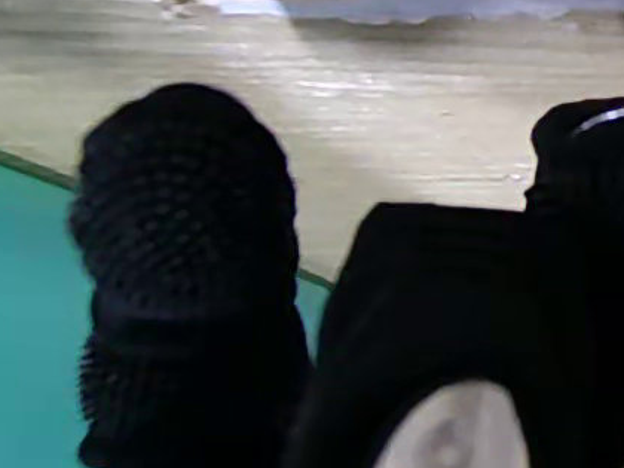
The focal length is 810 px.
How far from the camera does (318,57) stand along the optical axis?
12.6 centimetres

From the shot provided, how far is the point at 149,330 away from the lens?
8.4 cm

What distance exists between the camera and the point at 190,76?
137 mm

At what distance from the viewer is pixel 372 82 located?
0.432 ft

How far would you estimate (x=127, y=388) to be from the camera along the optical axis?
0.086m

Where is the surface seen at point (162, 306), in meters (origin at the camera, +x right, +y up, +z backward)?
(-0.012, -0.006, -0.082)

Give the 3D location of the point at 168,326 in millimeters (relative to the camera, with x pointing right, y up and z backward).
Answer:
(-12, -8, -83)

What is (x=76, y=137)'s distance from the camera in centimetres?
16.6

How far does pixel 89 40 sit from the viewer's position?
12.8cm

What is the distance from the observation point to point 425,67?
0.125 m

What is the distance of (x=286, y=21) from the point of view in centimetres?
11.7

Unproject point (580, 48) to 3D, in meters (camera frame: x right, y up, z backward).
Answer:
(0.039, 0.027, -0.113)
